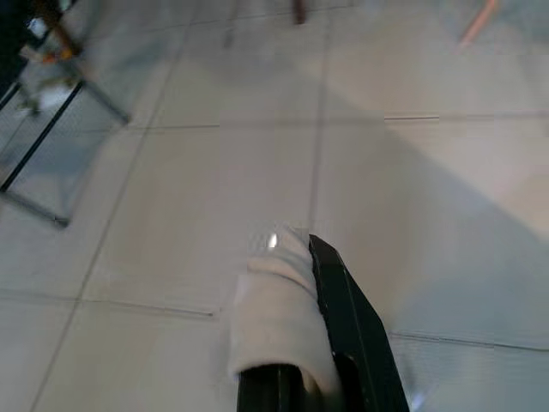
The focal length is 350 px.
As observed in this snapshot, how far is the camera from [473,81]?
955 mm

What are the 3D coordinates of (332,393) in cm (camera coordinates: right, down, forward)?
(1.0, 3.5, 6.3)

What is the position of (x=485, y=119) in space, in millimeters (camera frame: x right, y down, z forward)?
(538, -210, 892)

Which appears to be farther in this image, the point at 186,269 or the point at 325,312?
the point at 186,269

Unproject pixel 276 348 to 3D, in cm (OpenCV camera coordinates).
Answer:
(0.0, 2.7, 6.4)

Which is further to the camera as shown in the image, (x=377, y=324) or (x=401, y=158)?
(x=401, y=158)

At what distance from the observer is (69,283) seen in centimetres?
92.2

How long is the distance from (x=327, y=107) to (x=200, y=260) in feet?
1.856

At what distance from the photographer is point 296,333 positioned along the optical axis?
6.6 cm

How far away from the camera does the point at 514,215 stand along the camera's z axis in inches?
31.60

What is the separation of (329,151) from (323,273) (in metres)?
0.881

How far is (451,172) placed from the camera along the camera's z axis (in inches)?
33.44

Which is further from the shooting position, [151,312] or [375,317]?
[151,312]

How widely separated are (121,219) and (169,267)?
0.768 feet

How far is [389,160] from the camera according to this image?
891 mm

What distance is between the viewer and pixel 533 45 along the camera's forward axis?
97.3cm

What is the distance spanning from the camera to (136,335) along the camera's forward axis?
2.680ft

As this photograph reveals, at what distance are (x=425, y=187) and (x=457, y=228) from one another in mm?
120

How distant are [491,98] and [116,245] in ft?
3.537

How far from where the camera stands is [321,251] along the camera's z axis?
96 mm

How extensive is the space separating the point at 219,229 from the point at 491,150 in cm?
70.3
